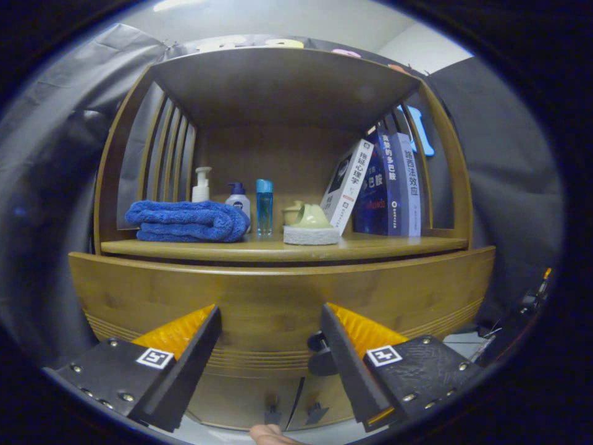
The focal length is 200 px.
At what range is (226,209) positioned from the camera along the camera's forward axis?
25.2 centimetres

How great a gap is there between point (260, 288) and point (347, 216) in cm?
29.5

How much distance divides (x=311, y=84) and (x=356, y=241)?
0.386 metres

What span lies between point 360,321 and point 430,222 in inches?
12.99

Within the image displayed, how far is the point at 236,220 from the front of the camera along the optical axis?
0.255 meters

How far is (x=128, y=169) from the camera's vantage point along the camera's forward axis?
45.9 centimetres

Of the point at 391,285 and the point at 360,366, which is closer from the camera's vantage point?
the point at 360,366

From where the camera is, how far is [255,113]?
47.5cm

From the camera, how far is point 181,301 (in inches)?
5.37

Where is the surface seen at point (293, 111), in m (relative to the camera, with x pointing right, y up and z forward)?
(0.002, 0.347, 0.476)

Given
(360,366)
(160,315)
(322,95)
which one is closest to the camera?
(360,366)

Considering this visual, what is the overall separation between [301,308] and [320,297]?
18 mm

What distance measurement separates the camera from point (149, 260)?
0.558 feet

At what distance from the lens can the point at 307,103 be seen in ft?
1.421

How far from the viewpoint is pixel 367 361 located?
6.6 cm

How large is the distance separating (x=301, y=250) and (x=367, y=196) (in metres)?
0.347

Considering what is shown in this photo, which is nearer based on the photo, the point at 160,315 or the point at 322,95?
the point at 160,315

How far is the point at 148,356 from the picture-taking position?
50 millimetres

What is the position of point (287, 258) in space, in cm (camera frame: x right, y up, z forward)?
(-0.8, -3.9, 19.0)

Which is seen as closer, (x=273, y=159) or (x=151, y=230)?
(x=151, y=230)

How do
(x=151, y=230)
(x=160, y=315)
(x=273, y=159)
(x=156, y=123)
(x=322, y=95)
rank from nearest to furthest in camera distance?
1. (x=160, y=315)
2. (x=151, y=230)
3. (x=156, y=123)
4. (x=322, y=95)
5. (x=273, y=159)

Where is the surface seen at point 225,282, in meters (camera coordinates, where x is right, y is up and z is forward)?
(-0.054, -0.052, 0.142)

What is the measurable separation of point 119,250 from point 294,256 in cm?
20.1
